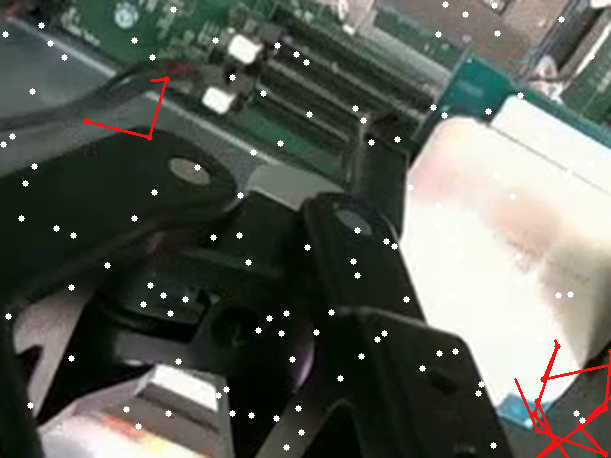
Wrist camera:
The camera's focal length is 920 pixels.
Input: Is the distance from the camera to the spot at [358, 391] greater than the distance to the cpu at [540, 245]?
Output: nope
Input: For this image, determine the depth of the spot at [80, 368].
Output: ~10.6 centimetres
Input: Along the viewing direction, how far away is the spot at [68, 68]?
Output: ~31.7 centimetres
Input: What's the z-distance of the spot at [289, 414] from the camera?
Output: ~9.9 centimetres
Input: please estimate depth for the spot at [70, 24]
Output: ~33.1 centimetres
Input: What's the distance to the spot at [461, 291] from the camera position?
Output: ~14.5 centimetres
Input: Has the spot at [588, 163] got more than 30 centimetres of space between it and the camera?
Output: nope
